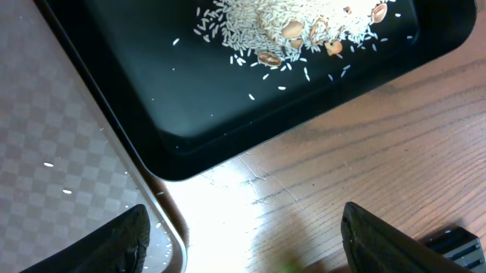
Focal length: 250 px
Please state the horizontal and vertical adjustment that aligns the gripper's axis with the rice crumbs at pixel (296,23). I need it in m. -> right: 0.045m / up: 0.071m
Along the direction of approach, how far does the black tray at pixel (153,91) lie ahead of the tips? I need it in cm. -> 13.3cm
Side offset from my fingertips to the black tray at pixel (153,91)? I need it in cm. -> left: 7.5cm
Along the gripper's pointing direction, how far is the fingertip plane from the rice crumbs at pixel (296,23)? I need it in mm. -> 153mm
